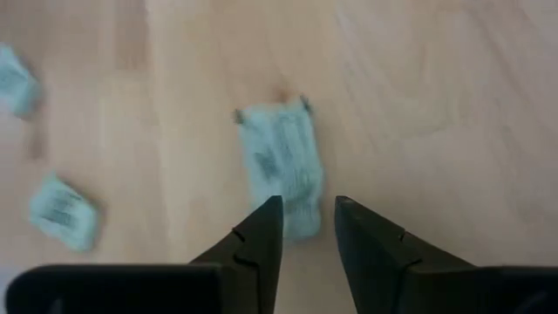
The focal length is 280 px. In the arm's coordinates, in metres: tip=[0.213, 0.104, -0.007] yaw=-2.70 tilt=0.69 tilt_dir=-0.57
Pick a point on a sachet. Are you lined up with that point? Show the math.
Sachet: pixel (281, 166)
Going straight down, the gripper lands at: (310, 206)
Gap right in the image ≈ -0.012 m
Gap up in the image ≈ 0.017 m
Image right, in the arm's axes = (cos(yaw), sin(yaw)) = (cos(-2.70), sin(-2.70)) = (-0.904, -0.427)
Image up, in the arm's axes = (-sin(yaw), cos(yaw)) = (0.427, -0.904)
Move = gap right * image right + gap up * image up = -0.012 * (-0.904, -0.427) + 0.017 * (0.427, -0.904) = (0.018, -0.010) m
Goal = tip + move = (0.213, 0.104) + (0.018, -0.010) = (0.231, 0.094) m
Distance to move = sqrt(0.018^2 + (-0.010)^2) = 0.021 m
Lined up (within 0.02 m)? 0.021 >= 0.02, so no
